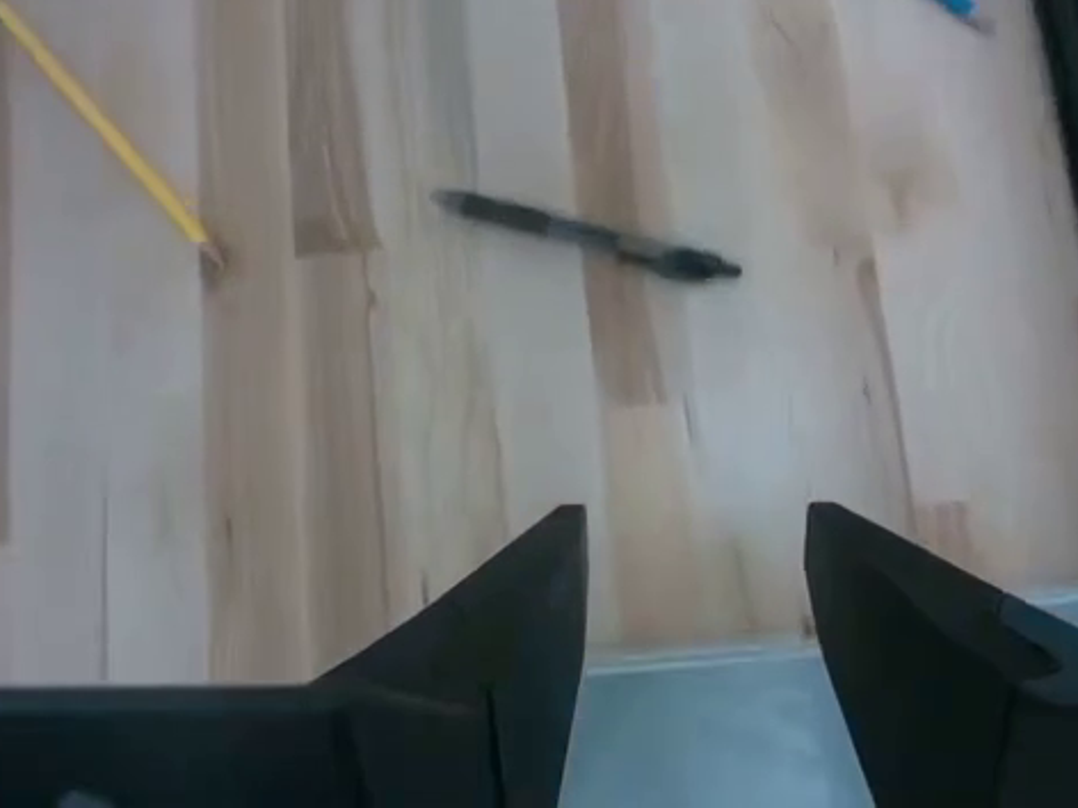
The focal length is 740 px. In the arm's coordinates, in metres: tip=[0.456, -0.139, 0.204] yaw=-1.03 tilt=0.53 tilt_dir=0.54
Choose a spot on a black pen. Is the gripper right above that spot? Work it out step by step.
Black pen: at (585, 238)
Where the gripper would land: (651, 529)
Offset right in the image ~ -0.029 m
Offset up in the image ~ 0.130 m
Image right, in the arm's axes = (cos(yaw), sin(yaw)) = (cos(-1.03), sin(-1.03)) = (0.515, -0.857)
Image up, in the arm's axes = (-sin(yaw), cos(yaw)) = (0.857, 0.515)
Move = offset right * image right + offset up * image up = -0.029 * (0.515, -0.857) + 0.130 * (0.857, 0.515) = (0.096, 0.092) m
Goal = tip + move = (0.456, -0.139) + (0.096, 0.092) = (0.552, -0.047) m
Length of the move = sqrt(0.096**2 + 0.092**2) = 0.133 m
Lined up (within 0.02 m)? 0.133 >= 0.02, so no
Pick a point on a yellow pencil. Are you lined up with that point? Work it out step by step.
Yellow pencil: at (108, 135)
Where the gripper would land: (651, 529)
Offset right in the image ~ -0.254 m
Offset up in the image ~ 0.181 m
Image right, in the arm's axes = (cos(yaw), sin(yaw)) = (cos(-1.03), sin(-1.03)) = (0.515, -0.857)
Image up, in the arm's axes = (-sin(yaw), cos(yaw)) = (0.857, 0.515)
Move = offset right * image right + offset up * image up = -0.254 * (0.515, -0.857) + 0.181 * (0.857, 0.515) = (0.024, 0.311) m
Goal = tip + move = (0.456, -0.139) + (0.024, 0.311) = (0.480, 0.172) m
Length of the move = sqrt(0.024**2 + 0.311**2) = 0.312 m
Lined up (within 0.02 m)? 0.312 >= 0.02, so no
